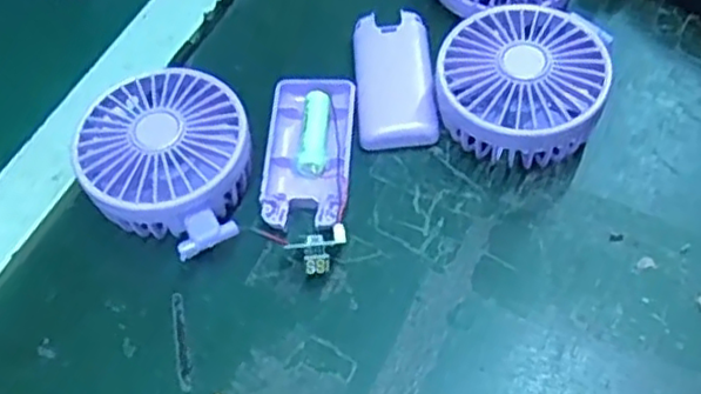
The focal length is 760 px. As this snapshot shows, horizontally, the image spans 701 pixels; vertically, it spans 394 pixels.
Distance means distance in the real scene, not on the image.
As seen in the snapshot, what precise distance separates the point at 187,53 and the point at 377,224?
168 millimetres

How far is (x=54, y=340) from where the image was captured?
37.2 centimetres

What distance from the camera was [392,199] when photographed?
0.404 meters

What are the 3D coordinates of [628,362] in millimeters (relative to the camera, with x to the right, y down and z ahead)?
(127, 75, 346)

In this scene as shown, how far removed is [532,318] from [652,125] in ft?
0.452

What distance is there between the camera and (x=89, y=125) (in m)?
0.388

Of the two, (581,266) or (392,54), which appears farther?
(392,54)

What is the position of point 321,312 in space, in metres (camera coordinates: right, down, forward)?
(-0.014, 0.056, 0.371)

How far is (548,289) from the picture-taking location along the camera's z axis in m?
0.368

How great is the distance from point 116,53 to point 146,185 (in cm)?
12.9

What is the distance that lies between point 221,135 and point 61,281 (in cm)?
11.0

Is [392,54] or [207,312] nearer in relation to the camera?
[207,312]

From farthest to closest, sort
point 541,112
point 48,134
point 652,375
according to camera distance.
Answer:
1. point 48,134
2. point 541,112
3. point 652,375

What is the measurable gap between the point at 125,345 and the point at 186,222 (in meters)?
0.066

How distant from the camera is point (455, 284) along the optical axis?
14.74 inches

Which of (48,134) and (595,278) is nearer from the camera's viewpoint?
(595,278)

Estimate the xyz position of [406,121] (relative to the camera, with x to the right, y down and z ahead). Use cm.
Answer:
(3.0, -4.1, 41.2)

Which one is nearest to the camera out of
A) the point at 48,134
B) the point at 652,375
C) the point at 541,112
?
the point at 652,375

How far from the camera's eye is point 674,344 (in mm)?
349

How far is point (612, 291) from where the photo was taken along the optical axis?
0.367 metres

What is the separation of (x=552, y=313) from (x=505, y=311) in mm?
22

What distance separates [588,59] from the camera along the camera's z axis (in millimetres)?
388

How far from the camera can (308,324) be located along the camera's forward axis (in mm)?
368
